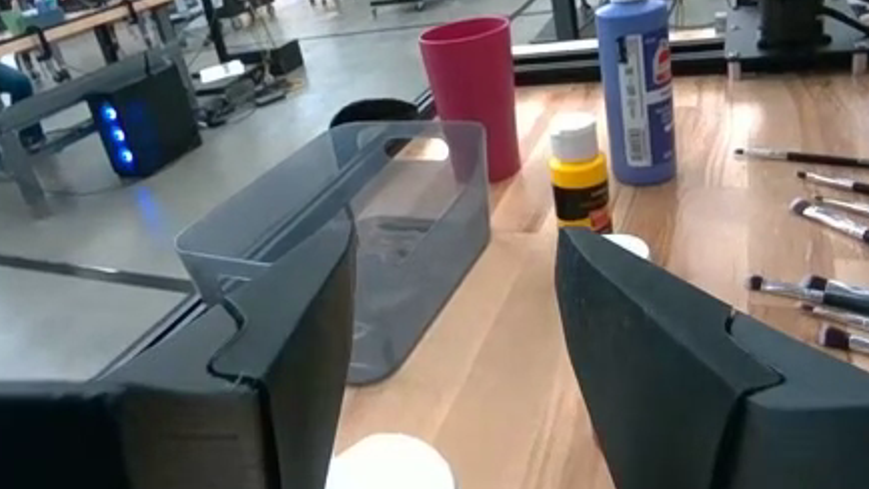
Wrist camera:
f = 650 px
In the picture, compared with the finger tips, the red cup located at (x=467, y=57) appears higher.
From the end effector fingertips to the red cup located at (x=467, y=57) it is 0.42 metres.
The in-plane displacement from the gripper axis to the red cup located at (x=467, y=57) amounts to 0.04 metres right and 0.05 metres down.
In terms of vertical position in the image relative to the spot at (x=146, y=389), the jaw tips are further up.
